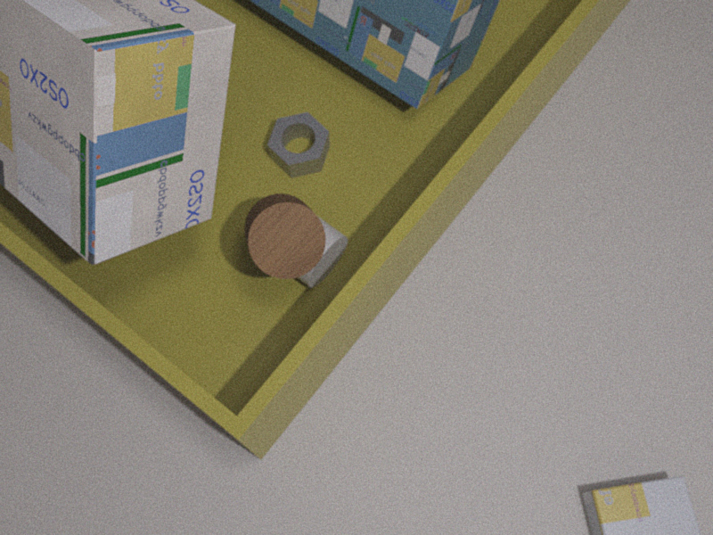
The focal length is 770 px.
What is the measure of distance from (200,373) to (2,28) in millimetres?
200

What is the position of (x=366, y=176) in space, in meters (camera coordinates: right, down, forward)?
(0.006, -0.055, 0.461)

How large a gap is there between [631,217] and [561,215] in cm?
4.1

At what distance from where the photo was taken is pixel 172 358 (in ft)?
1.39

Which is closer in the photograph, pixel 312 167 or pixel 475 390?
pixel 475 390

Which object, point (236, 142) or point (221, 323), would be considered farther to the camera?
point (236, 142)

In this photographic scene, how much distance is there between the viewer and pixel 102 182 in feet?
0.99

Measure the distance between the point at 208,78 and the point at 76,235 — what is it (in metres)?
0.09

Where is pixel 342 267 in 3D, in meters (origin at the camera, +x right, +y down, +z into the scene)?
(-0.008, 0.000, 0.441)

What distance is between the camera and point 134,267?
0.44m

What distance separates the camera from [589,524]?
39.2cm

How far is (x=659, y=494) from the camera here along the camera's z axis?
14.83 inches

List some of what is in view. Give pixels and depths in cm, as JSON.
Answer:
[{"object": "nut", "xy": [294, 131], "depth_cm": 46.3}]

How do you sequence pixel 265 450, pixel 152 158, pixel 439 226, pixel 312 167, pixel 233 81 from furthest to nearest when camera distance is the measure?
pixel 233 81, pixel 312 167, pixel 439 226, pixel 265 450, pixel 152 158

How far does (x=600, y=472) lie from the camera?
40.1 cm

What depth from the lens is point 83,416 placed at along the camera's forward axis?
41.6 centimetres

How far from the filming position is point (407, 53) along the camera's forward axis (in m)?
0.43

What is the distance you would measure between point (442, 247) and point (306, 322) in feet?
0.30
